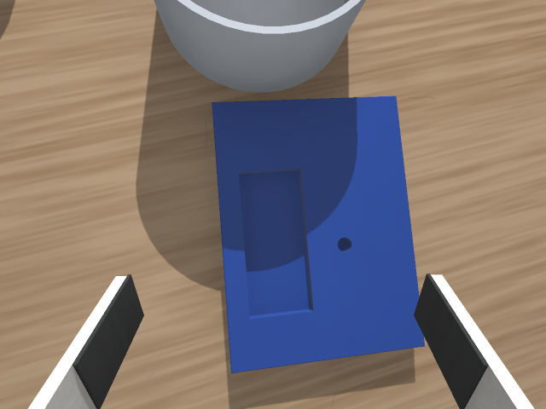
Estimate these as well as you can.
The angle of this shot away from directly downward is 8°.
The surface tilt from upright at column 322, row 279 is 90°.
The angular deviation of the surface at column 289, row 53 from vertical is 1°.
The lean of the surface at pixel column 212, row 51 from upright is 1°.
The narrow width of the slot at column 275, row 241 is 3 cm.
